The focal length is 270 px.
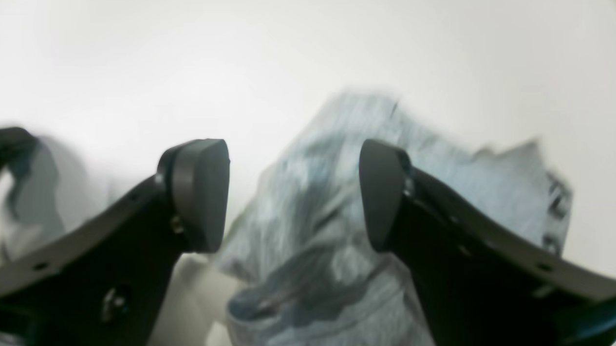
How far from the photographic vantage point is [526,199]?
200 millimetres

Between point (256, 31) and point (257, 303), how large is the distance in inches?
7.08

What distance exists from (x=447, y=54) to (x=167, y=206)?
0.218m

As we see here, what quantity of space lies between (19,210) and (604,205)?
44.4 centimetres

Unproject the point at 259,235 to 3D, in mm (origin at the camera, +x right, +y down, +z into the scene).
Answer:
(-32, 41, 175)

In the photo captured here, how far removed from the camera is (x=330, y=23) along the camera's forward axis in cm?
18.7

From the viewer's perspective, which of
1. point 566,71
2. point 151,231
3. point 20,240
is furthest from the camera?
point 566,71

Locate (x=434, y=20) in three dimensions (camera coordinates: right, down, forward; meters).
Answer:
(0.095, -0.114, 0.200)

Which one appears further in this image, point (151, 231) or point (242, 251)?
point (242, 251)

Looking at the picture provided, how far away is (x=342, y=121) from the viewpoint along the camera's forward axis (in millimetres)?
188

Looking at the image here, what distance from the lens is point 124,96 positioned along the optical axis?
0.166 m

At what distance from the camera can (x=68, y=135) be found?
0.162 meters

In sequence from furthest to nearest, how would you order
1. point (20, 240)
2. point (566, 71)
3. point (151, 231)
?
point (566, 71)
point (20, 240)
point (151, 231)

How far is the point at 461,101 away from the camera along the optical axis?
0.207 meters

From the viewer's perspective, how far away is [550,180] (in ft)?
0.724

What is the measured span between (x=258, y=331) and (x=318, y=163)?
0.389ft

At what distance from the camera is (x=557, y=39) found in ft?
0.722

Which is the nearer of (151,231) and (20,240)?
(151,231)

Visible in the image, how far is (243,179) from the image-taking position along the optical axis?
0.179 meters

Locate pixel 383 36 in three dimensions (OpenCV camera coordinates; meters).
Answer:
(0.055, -0.099, 0.194)

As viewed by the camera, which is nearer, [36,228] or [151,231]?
[151,231]

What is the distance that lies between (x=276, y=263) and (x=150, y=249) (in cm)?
11.0

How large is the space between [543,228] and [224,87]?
255mm
